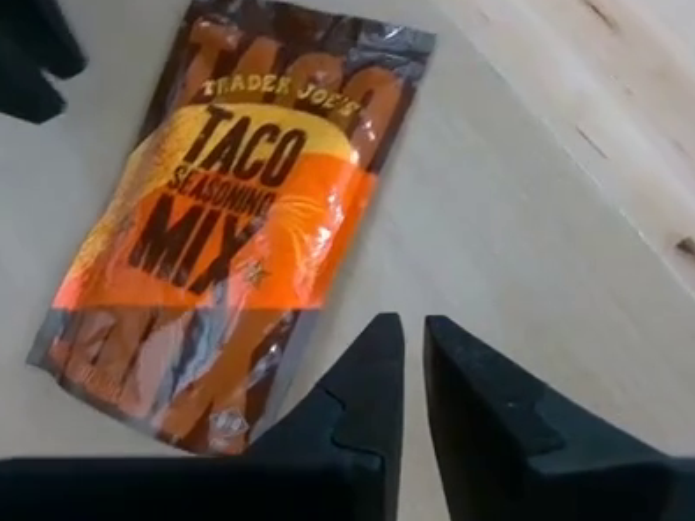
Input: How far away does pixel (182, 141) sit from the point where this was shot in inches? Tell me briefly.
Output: Roughly 6.5 inches from the viewpoint.
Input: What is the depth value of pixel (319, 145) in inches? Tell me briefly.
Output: That's 6.1 inches.
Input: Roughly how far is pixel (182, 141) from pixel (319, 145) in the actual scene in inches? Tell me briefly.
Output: About 1.6 inches.
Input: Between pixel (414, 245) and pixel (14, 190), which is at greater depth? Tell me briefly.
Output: That would be pixel (14, 190).
